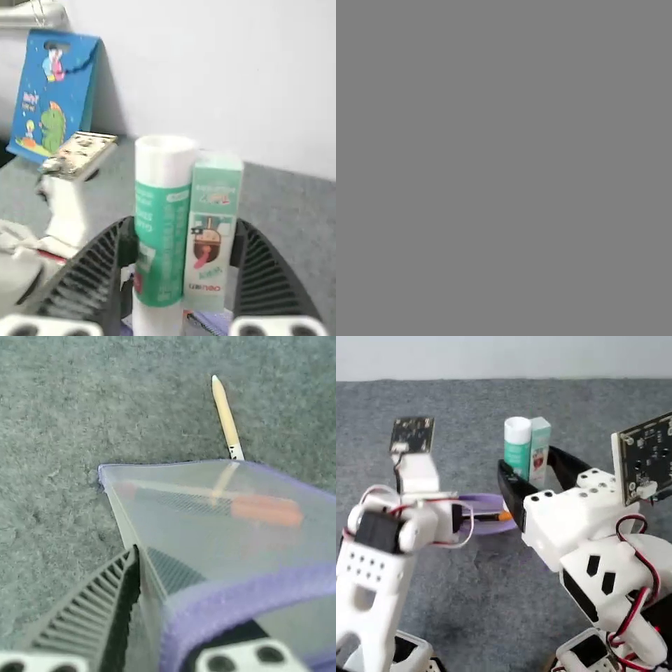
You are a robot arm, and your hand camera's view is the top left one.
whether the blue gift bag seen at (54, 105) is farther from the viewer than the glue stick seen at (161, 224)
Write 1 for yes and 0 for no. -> 1
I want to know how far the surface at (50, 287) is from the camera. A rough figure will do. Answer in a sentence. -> From where the picture was taken, the surface at (50, 287) is about 8 centimetres away.
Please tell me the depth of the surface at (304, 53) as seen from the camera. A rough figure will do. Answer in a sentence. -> From the lens, the surface at (304, 53) is about 42 centimetres away.
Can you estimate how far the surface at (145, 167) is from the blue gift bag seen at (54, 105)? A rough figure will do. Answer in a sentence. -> The blue gift bag seen at (54, 105) and the surface at (145, 167) sit about 60 centimetres from each other.
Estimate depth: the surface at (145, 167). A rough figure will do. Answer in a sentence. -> The camera sees the surface at (145, 167) at a depth of 11 centimetres.
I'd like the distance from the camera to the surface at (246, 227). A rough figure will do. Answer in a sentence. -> The surface at (246, 227) appears at a camera distance of 12 centimetres.
